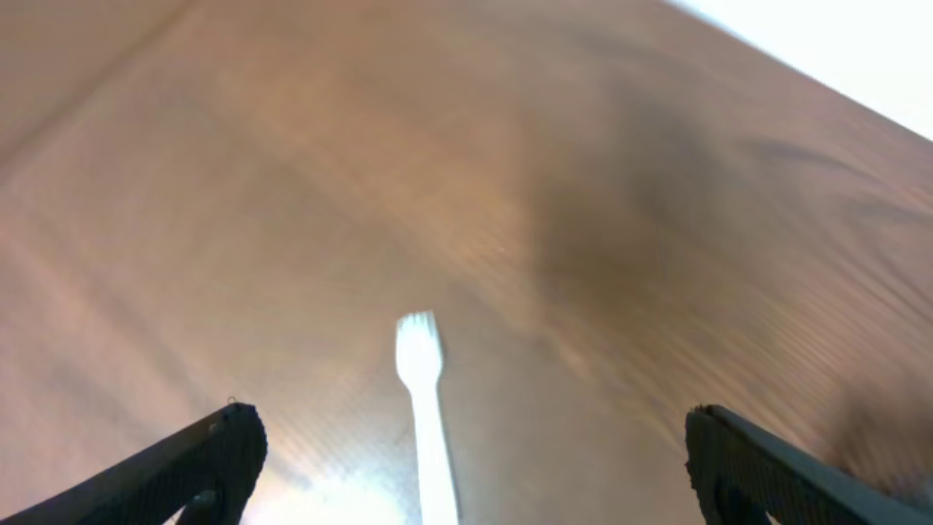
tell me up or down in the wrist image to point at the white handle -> Down.
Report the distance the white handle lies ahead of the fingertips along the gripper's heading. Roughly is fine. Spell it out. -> Seventeen centimetres.
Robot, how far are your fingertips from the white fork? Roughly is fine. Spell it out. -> Twenty-eight centimetres.
